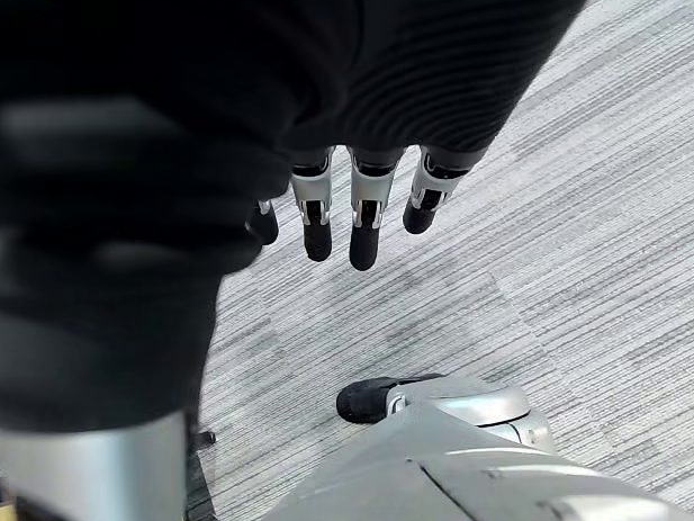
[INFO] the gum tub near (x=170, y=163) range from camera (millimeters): gum tub not found
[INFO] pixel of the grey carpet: (x=552, y=250)
